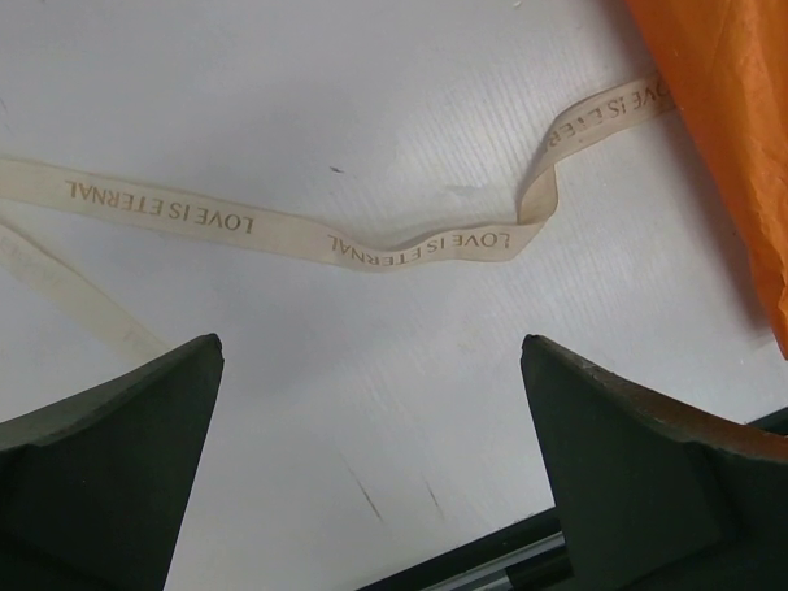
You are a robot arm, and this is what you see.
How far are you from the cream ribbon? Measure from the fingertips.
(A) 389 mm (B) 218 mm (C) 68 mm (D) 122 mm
B
